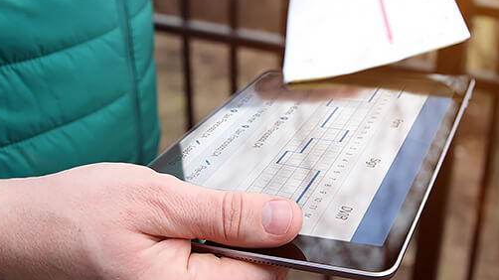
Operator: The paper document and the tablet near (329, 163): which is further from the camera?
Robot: Farther: the paper document
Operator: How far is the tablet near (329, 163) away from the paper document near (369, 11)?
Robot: 0.156 meters or so.
